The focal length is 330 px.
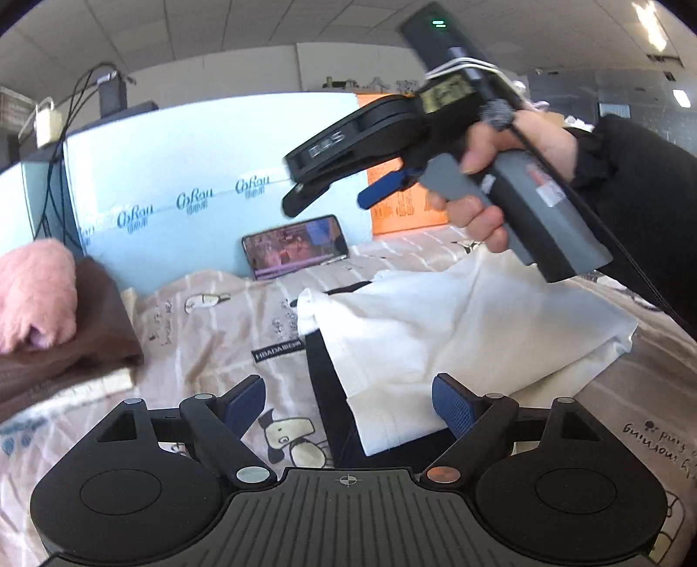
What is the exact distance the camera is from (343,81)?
11.266 feet

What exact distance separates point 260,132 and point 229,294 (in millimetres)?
247

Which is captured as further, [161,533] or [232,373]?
[232,373]

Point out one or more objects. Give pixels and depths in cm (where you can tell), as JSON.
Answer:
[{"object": "white garment", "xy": [458, 332]}, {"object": "phone", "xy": [297, 246], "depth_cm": 49.4}, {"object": "printed bedsheet", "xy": [209, 314], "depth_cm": 33.9}]

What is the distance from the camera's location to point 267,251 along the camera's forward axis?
471mm

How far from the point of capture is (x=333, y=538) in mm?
44

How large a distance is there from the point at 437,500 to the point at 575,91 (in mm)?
7003

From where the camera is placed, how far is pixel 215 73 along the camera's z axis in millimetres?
3011

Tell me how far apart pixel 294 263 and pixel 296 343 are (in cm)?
23.4

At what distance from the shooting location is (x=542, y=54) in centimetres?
320.1

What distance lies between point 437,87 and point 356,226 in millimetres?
430

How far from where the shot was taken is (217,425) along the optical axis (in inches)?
3.14

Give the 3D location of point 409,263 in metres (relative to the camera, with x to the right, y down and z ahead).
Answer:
(0.082, -0.051, 0.440)

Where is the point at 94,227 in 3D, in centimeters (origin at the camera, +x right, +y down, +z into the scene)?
(-34.2, -9.7, 32.9)

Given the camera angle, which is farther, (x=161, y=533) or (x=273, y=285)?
(x=273, y=285)

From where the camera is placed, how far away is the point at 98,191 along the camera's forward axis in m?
0.320

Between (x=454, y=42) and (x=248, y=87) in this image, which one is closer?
(x=454, y=42)

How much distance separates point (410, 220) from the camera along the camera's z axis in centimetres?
65.6
